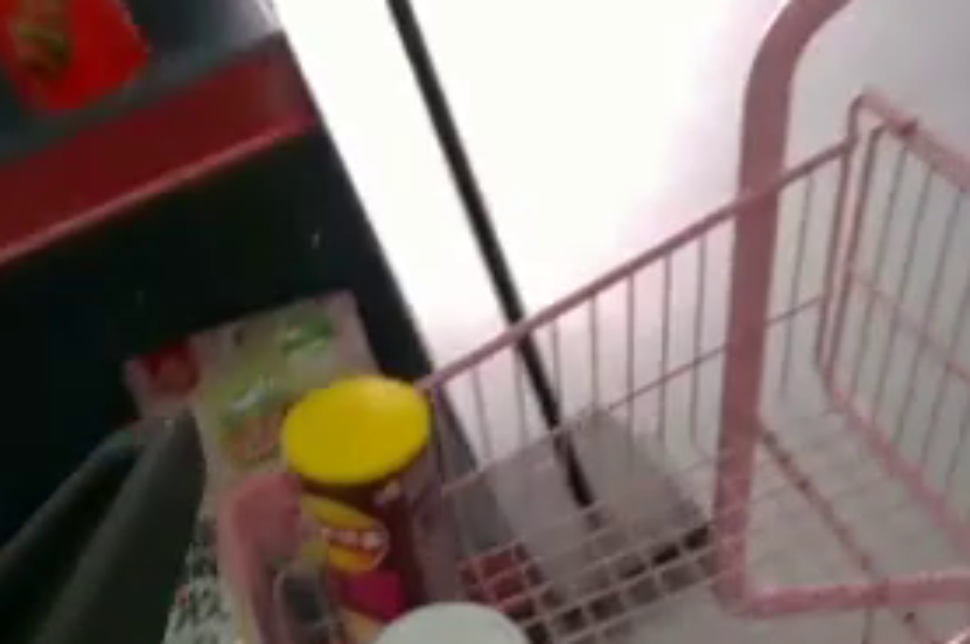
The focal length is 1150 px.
Where is the yellow lid located with respect to the camera? Answer as x, y, z in mm, with axes x right, y down, z forward.
Answer: (-84, -28, 520)
